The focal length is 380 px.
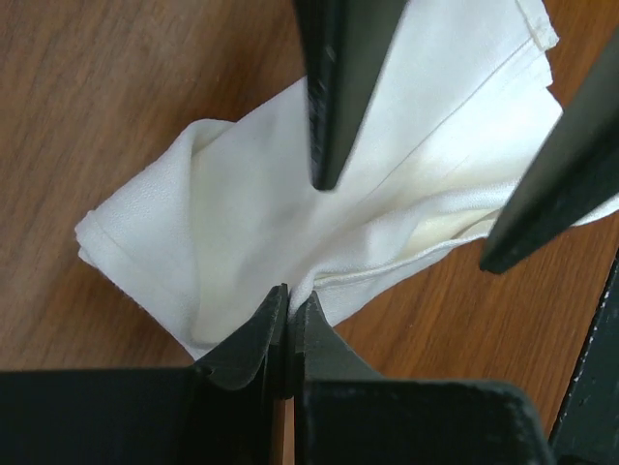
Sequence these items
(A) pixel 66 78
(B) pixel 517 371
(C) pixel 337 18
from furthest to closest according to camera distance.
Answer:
(B) pixel 517 371 > (A) pixel 66 78 > (C) pixel 337 18

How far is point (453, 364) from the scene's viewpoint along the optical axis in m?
0.228

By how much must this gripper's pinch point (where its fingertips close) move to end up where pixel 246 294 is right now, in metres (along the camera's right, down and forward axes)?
(-0.022, 0.001, 0.018)

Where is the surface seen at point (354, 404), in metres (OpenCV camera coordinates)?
(0.003, 0.014, 0.032)

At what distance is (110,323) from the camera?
15.9 cm

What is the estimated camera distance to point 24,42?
14.1cm

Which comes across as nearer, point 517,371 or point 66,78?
point 66,78

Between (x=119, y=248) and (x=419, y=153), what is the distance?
0.153 m

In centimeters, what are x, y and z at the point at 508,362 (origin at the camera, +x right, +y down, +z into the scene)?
(12.6, 8.3, 24.4)

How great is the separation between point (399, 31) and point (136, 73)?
0.419 feet

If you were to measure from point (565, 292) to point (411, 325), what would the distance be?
12.6 cm

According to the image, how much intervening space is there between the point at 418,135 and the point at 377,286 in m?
0.085

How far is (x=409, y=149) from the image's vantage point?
7.94 inches

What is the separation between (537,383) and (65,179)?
11.81 inches

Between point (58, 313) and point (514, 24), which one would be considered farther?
point (514, 24)

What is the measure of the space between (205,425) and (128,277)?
12.6 cm

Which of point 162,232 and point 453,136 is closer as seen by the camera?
point 162,232

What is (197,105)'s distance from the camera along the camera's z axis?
164mm

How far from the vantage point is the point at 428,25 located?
196mm

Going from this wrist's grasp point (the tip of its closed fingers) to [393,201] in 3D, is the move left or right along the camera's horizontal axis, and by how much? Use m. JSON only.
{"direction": "right", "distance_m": 0.049}

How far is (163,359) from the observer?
16.8 centimetres

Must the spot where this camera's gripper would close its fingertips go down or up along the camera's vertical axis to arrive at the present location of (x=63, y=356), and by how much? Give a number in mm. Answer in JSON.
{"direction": "down", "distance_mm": 26}

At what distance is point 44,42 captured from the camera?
5.64 inches

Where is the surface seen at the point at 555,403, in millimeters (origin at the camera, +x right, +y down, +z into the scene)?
(170, 119, 264)

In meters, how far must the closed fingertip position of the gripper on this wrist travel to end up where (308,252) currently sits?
0.031

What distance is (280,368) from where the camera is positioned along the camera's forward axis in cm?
8.7

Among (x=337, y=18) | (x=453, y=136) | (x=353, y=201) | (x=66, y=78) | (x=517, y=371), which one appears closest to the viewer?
(x=337, y=18)
